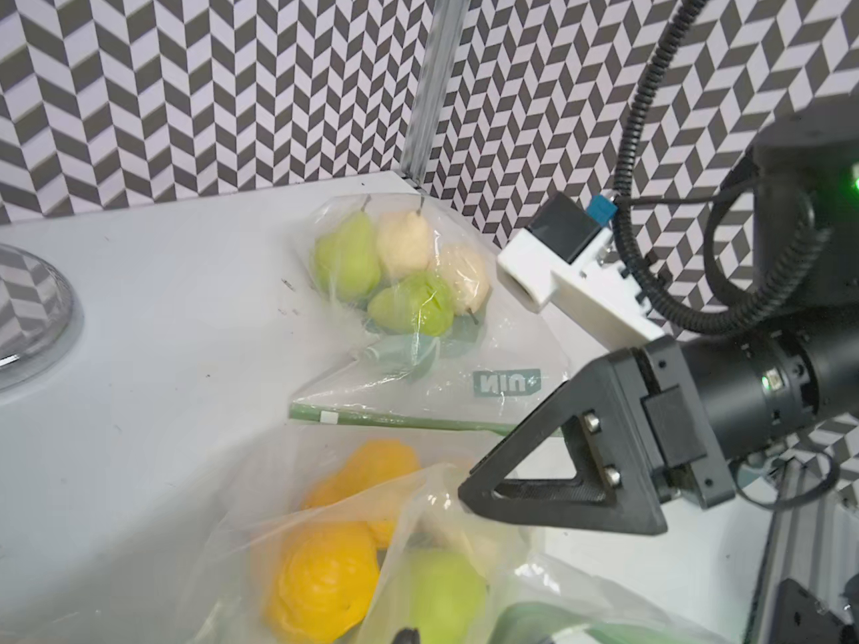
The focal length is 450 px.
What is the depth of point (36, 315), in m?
0.34
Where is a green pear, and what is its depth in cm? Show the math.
Pixel: (346, 257)
Endpoints: (340, 222), (351, 301)
Size in pixels = √((351 − 340)² + (301 − 222)²) = 80 px
Actual size ≈ 7.5 cm
Distance = focal length × actual size ÷ size in pixels = 450 × 7.5 ÷ 80 = 42.2 cm
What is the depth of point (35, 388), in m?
0.33
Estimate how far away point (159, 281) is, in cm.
43.0
